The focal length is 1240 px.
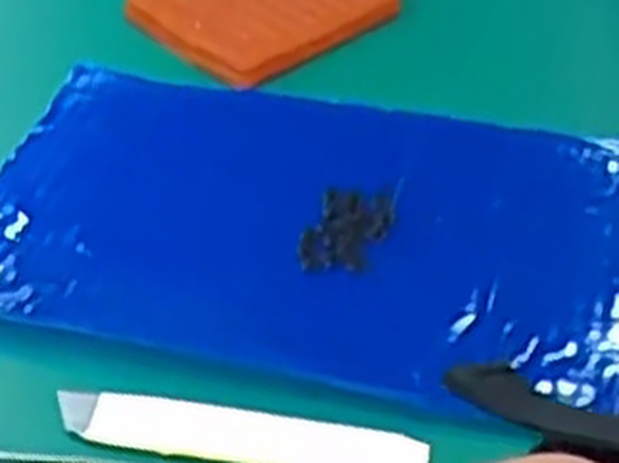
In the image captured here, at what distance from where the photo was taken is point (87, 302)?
37.6cm

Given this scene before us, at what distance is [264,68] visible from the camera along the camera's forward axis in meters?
0.485

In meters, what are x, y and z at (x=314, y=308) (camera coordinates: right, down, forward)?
(0.001, 0.023, 0.381)

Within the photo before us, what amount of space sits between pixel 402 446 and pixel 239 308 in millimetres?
71

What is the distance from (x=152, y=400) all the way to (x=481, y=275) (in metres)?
0.114

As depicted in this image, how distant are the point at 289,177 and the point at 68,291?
0.293 ft

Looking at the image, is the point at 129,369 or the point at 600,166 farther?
the point at 600,166

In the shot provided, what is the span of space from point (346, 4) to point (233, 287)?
17.1 cm

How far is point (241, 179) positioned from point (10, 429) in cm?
12.9

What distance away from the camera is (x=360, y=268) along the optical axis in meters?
0.401

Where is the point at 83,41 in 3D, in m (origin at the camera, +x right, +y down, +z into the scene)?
(-0.092, -0.077, 0.499)

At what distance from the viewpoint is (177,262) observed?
0.393 metres

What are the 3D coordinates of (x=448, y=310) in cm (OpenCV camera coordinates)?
(4.3, 2.4, 38.5)

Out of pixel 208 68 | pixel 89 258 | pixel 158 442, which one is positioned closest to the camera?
pixel 158 442

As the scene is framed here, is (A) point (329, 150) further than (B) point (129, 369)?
Yes

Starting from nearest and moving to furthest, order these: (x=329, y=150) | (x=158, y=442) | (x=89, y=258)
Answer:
(x=158, y=442)
(x=89, y=258)
(x=329, y=150)

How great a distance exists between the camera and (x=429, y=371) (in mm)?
360

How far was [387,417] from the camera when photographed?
346 mm

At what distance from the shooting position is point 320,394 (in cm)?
35.1

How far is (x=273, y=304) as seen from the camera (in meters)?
0.383

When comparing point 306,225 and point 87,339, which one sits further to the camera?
point 306,225

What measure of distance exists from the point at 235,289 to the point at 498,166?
10.7 cm

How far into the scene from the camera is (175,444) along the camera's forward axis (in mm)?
340
